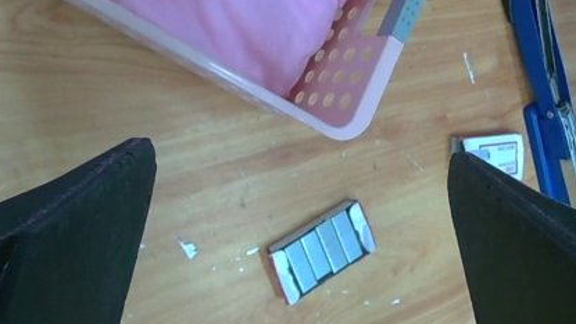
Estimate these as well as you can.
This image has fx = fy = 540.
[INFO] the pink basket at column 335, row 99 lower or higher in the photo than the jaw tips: Higher.
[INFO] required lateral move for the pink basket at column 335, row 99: Right.
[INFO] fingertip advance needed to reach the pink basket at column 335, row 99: 109 millimeters.
